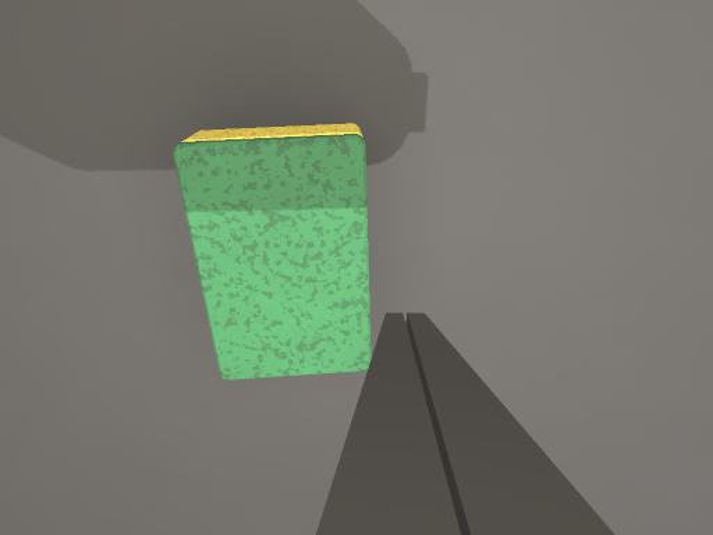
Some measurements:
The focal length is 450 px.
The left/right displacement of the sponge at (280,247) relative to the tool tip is 3.9 centimetres left.
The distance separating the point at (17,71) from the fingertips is 16.1 centimetres.
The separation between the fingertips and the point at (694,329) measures 19.4 centimetres.
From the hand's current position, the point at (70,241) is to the left.
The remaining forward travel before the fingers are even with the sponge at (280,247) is 5.3 centimetres.
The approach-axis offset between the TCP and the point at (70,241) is 7.7 centimetres.
